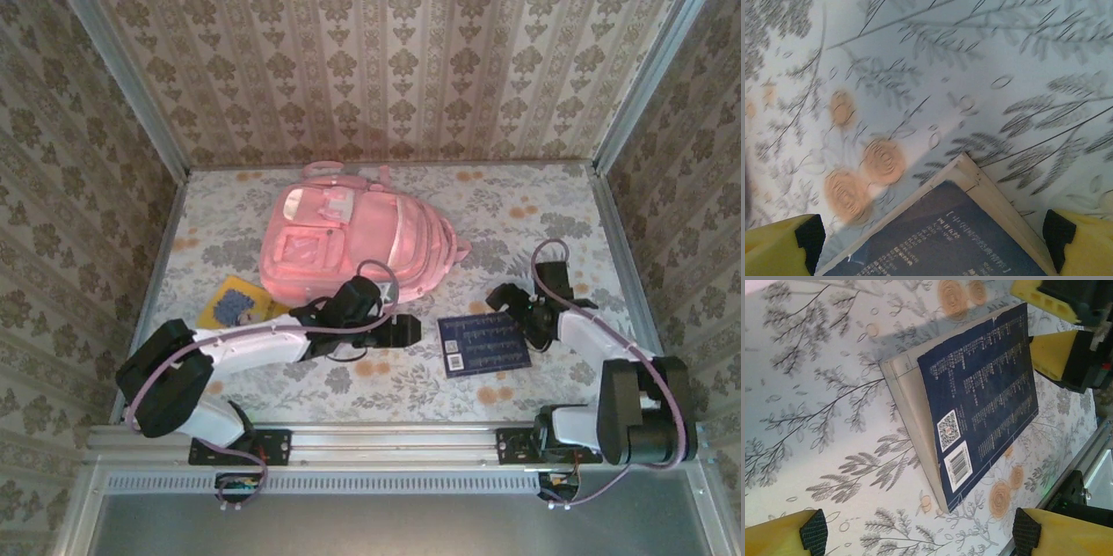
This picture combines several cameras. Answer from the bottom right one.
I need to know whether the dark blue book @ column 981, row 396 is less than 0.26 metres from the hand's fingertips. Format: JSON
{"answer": true}
